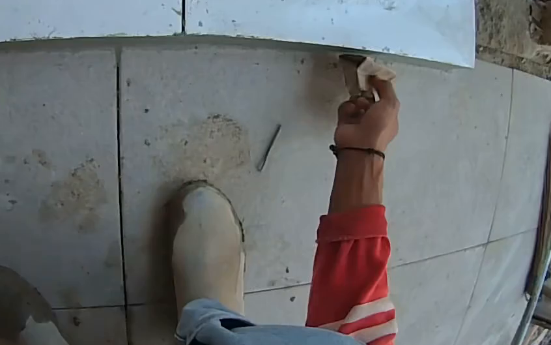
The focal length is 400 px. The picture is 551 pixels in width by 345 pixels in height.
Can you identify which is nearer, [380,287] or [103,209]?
[380,287]

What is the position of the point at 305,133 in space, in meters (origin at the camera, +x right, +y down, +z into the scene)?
(0.044, -0.056, 0.578)

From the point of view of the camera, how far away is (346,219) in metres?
0.453

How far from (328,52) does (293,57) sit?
0.058 m

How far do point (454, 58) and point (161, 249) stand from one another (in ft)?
1.809

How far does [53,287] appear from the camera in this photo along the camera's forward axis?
48.0cm

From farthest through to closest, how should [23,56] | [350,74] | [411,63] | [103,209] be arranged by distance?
[411,63]
[350,74]
[103,209]
[23,56]

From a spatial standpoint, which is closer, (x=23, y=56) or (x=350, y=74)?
(x=23, y=56)

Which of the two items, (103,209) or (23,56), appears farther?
(103,209)

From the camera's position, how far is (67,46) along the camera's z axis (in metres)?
0.417

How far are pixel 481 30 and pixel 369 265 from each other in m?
0.519

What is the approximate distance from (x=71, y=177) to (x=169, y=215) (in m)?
0.140

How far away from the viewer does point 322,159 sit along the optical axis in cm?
59.9

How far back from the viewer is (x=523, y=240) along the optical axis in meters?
0.967

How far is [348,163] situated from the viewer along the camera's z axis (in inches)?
18.88

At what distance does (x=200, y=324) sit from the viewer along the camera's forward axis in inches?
13.49

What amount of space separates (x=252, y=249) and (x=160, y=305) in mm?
159

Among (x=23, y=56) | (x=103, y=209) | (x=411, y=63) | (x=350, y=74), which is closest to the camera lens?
(x=23, y=56)

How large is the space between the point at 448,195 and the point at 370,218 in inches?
15.00

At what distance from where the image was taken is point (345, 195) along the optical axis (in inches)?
18.44

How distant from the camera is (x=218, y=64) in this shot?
505 mm

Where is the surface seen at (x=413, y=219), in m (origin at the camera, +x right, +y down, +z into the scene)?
(0.261, 0.086, 0.718)

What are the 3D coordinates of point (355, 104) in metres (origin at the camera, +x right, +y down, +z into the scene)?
(0.111, -0.090, 0.533)
